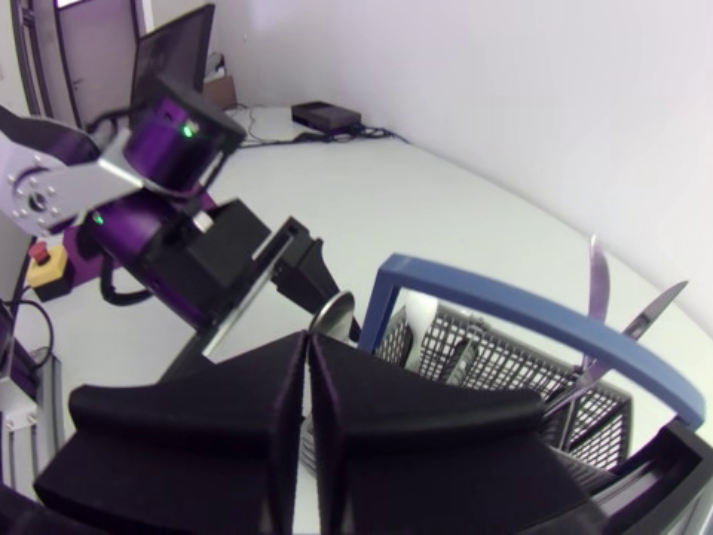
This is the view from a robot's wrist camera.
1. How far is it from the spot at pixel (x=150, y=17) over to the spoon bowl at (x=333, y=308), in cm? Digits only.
164.1
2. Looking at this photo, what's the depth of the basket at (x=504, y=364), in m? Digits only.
0.254
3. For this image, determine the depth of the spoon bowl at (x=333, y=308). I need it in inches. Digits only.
9.2
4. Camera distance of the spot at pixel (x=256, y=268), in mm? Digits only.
219
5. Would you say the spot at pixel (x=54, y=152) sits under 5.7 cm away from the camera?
no
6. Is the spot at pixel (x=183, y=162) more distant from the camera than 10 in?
no
